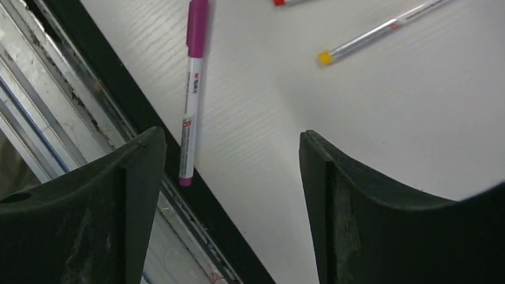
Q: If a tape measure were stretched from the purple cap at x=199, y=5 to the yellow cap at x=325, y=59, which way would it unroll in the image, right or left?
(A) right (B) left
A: (A)
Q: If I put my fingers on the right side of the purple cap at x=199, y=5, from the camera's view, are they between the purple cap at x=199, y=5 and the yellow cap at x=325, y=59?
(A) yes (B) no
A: (A)
